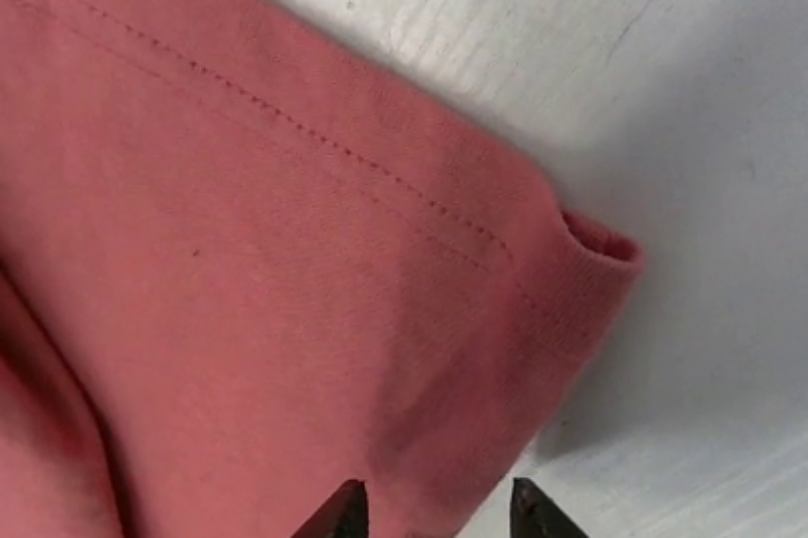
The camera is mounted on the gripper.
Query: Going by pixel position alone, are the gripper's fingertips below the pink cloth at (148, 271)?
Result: Yes.
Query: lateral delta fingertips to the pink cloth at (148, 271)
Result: 56 mm left.
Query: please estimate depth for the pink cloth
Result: The depth is 151 mm.
